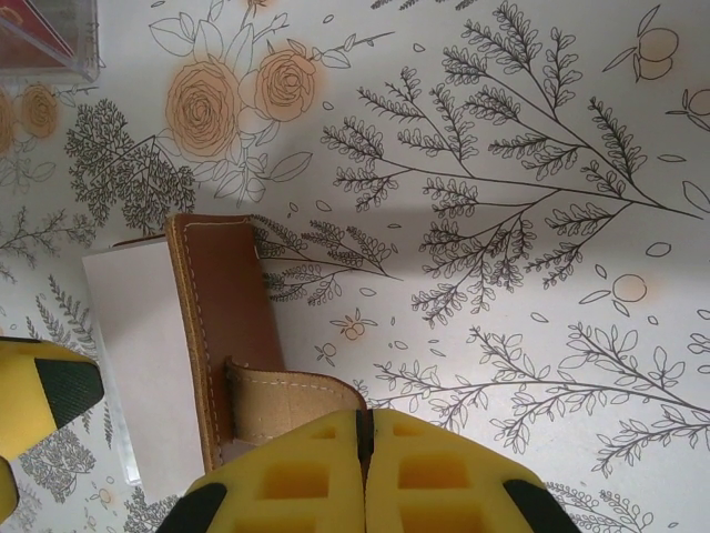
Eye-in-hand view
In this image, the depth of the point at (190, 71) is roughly 181 mm.
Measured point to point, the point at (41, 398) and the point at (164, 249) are 82 mm apart.
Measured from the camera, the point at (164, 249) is 142 mm away.
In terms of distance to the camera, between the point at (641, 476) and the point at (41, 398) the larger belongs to the point at (41, 398).
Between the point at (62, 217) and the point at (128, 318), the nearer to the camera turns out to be the point at (128, 318).
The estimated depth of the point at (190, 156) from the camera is 188 mm.
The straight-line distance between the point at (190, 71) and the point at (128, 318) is 105 mm.
